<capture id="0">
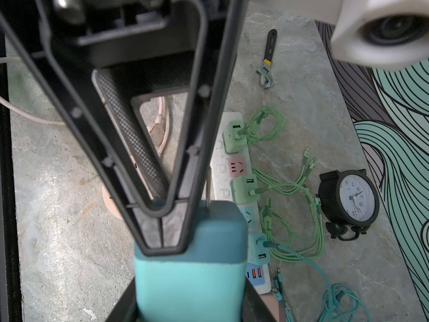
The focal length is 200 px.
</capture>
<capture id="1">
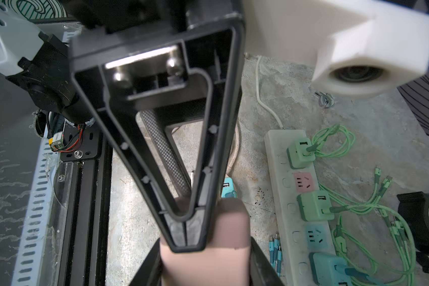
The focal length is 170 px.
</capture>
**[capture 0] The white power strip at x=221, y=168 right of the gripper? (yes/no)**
Yes.

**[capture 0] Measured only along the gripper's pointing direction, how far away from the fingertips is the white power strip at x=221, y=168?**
Roughly 249 millimetres ahead of the tips.

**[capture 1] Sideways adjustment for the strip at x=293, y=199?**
Just about 160 millimetres right.

